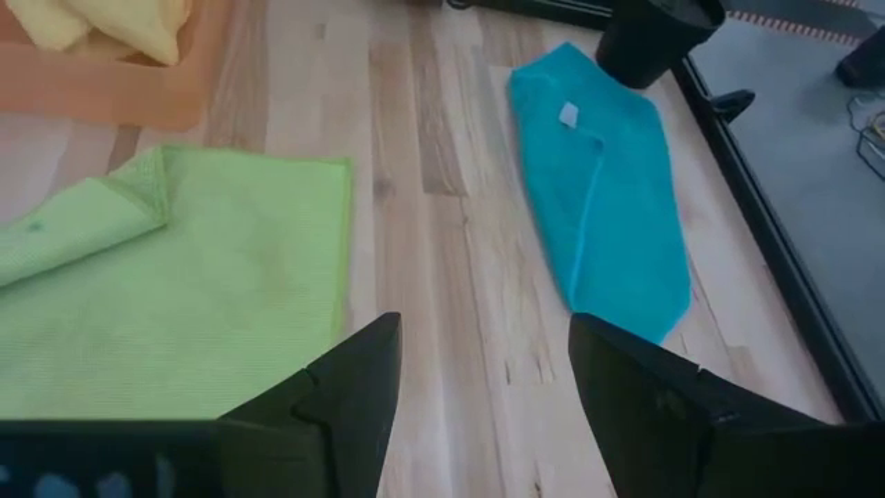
Would the green towel at <173, 267> appear on the right or left if this photo were shown mirrored?
Right.

Which side of the small white tag at <570, 109> is its near side to the gripper, left or right, as the camera sees it?
Left.

After turning this image 90 degrees to the left, is the teal towel at <598, 177> in the top or bottom half?
Top.

Gust hitting the teal towel at <598, 177> on its outward-facing side: would it move left or right in the photo?
Left.

